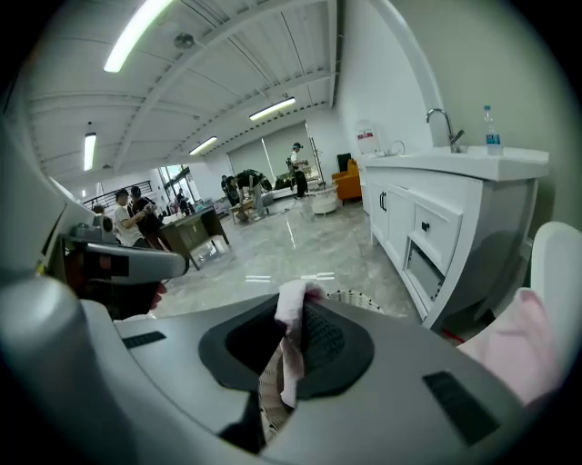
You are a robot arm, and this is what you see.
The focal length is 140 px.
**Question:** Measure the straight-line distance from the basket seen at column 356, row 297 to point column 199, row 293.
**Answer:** 1518 millimeters

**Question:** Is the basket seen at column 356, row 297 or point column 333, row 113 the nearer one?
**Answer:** the basket seen at column 356, row 297

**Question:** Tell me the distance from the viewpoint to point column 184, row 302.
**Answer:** 1136 millimeters

